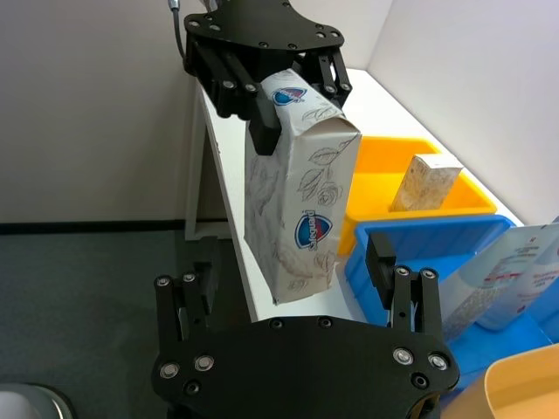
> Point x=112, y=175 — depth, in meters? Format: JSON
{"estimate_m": 1.123}
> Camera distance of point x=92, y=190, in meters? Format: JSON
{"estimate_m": 1.147}
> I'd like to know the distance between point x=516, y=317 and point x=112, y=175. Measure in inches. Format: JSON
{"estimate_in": 44.4}
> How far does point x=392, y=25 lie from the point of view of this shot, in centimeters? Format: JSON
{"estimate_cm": 91.1}
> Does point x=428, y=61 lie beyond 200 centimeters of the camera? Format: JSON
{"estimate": false}
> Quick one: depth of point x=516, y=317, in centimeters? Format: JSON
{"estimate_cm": 40.2}
